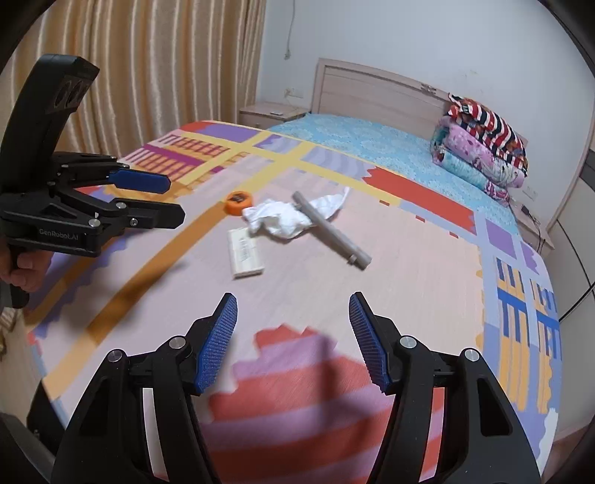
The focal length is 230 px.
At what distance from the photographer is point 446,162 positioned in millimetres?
1091

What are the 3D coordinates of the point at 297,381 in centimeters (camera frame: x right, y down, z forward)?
(0.0, 8.8, 12.8)

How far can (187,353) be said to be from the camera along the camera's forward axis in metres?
0.069

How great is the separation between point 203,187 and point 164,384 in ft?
0.825

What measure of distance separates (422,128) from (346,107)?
0.635m

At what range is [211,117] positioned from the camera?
4.952 feet

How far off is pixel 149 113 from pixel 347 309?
60.41 inches

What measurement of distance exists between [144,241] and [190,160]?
0.559 ft

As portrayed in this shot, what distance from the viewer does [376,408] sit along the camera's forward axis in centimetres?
11.5

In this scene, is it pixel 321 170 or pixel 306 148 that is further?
pixel 306 148

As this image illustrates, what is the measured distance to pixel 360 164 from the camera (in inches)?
13.06

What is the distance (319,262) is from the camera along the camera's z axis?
197 mm

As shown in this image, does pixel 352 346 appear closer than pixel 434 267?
Yes

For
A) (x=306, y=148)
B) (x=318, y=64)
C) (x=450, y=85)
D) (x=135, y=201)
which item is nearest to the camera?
(x=135, y=201)

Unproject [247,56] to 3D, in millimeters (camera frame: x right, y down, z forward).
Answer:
(-406, -1531, 1378)

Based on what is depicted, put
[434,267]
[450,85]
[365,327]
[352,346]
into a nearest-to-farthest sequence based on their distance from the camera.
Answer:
[365,327], [352,346], [434,267], [450,85]

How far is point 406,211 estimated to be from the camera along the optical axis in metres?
0.260

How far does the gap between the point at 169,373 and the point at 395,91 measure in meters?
1.903

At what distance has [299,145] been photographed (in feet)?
1.179

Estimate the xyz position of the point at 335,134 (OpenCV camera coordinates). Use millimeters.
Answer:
(226, -633, 1220)

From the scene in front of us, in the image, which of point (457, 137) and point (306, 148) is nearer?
point (306, 148)

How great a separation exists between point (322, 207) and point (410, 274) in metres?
0.108

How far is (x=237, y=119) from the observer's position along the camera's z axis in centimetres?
168.7
